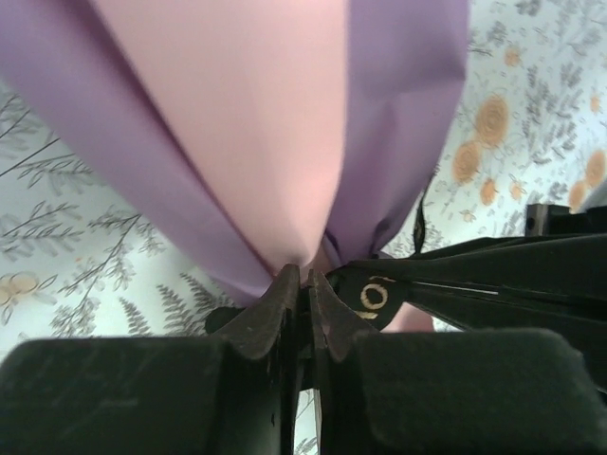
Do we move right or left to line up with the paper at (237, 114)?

Left!

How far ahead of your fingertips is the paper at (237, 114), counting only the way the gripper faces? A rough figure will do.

It's 0.04 m.

